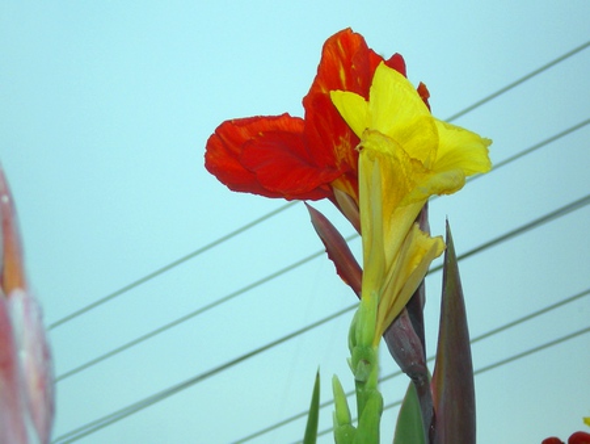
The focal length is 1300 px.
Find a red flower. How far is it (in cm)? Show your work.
Location: (302, 139)
Edges: (234, 189), (399, 55)
Apparent size = √((399 − 234)² + (189 − 55)²) = 213 px
True size ≈ 10.0 cm
Distance from the camera = focal length × true size / apparent size = 1300 × 10.0 / 213 = 61.0 cm
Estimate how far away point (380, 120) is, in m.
0.59
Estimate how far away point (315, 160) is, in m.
0.60
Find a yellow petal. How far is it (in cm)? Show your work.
Location: (407, 275)
Edges: (374, 343), (426, 234)
Apparent size = √((426 − 374)² + (343 − 234)²) = 121 px
True size ≈ 5.3 cm
Distance from the camera = focal length × true size / apparent size = 1300 × 5.3 / 121 = 56.9 cm
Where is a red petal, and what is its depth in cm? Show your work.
Location: (235, 145)
Edges: (215, 176), (287, 114)
Apparent size = √((287 − 215)² + (176 − 114)²) = 95 px
True size ≈ 4.6 cm
Distance from the camera = focal length × true size / apparent size = 1300 × 4.6 / 95 = 62.9 cm
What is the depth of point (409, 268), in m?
0.58
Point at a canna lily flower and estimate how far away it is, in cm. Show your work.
Location: (401, 181)
Edges: (375, 342), (407, 79)
Apparent size = √((407 − 375)² + (342 − 79)²) = 265 px
True size ≈ 11.8 cm
Distance from the camera = focal length × true size / apparent size = 1300 × 11.8 / 265 = 57.9 cm
